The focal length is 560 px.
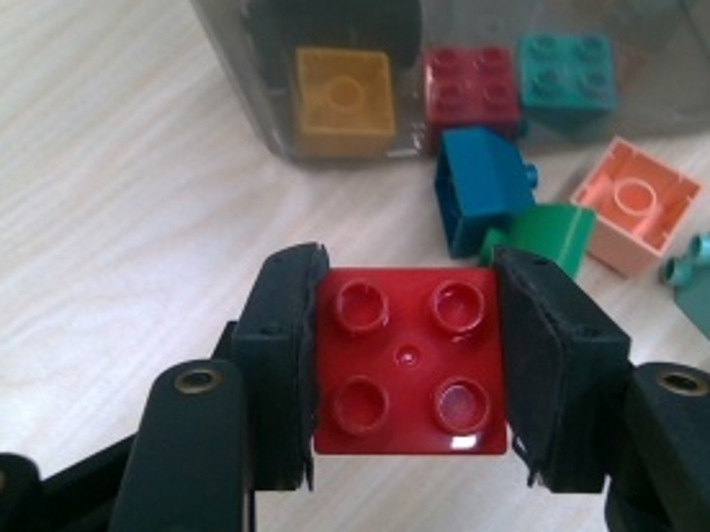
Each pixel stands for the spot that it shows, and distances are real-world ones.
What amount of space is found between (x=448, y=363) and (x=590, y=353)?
0.029m

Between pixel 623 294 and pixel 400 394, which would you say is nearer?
pixel 400 394

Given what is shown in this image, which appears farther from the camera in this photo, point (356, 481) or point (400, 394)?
point (356, 481)

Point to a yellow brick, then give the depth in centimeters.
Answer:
(345, 88), 16.4 centimeters

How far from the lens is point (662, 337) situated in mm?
181

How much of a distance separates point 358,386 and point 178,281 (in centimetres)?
12.1

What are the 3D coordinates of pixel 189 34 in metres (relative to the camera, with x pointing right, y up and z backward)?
(-0.073, 0.102, -0.244)

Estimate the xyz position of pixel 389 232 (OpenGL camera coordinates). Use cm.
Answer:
(1.2, 1.2, -20.1)

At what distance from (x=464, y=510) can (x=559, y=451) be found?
0.323 ft

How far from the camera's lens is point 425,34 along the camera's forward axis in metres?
0.144

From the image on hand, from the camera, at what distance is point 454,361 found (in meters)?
0.097

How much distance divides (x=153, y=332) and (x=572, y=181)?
0.521 feet

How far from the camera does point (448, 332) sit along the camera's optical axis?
9.6cm

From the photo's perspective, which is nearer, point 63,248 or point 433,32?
point 433,32

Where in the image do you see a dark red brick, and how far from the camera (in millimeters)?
(472,80), 164 millimeters

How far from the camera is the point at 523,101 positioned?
17.5 cm

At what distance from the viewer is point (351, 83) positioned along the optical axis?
6.37 inches

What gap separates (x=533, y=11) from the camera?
0.139 metres

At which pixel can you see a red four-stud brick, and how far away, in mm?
(410,355), 97 mm

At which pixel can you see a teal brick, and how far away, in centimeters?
(567, 70), 16.2 centimeters

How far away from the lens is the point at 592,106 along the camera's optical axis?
7.15 inches
